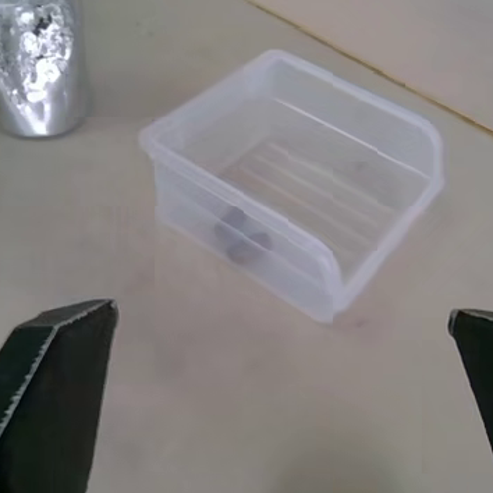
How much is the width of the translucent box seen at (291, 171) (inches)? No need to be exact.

The translucent box seen at (291, 171) is approximately 5 in in width.

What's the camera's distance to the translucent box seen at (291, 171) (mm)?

Measured from the camera, the translucent box seen at (291, 171) is 289 mm away.

